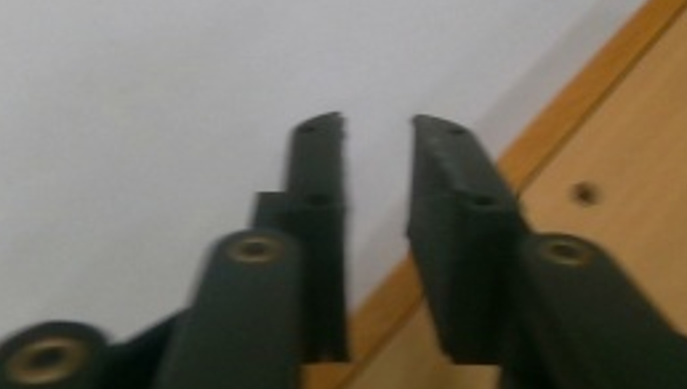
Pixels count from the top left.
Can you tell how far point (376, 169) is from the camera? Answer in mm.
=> 157 millimeters
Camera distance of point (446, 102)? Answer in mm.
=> 166 millimeters
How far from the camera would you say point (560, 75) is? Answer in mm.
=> 171 millimeters
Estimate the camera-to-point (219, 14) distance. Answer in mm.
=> 178 millimeters
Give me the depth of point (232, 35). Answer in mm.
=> 175 millimeters
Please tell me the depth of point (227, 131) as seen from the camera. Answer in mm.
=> 161 millimeters
